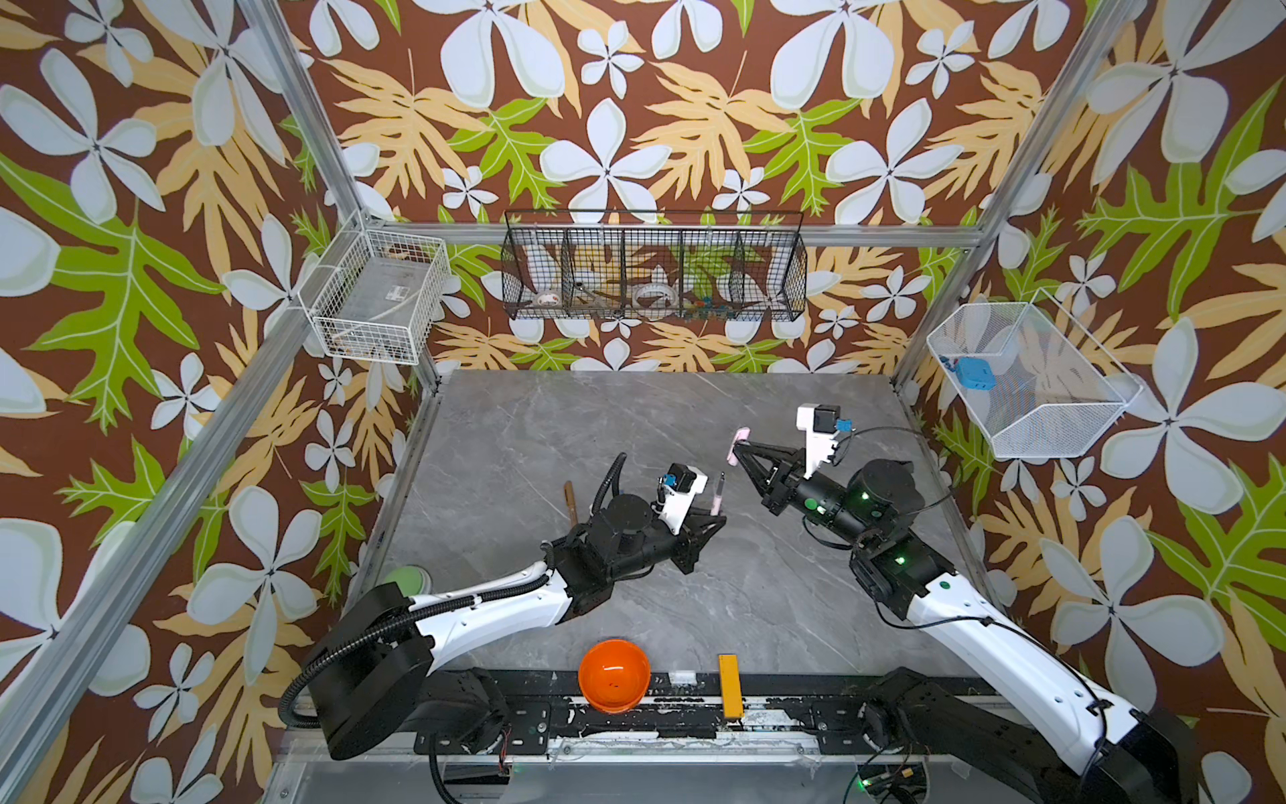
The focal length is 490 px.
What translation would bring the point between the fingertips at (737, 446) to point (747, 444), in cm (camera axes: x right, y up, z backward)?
1.3, 0.3, 0.5
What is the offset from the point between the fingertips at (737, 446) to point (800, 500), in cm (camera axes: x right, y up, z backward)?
6.8, -6.6, 6.3
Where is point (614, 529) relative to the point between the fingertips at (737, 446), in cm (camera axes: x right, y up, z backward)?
-16.6, -9.4, 11.0
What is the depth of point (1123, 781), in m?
0.377
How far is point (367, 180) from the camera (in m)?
0.890
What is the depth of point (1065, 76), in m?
0.756
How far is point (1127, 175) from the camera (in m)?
0.678
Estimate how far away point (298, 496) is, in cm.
79.8
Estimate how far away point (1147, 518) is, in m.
0.641
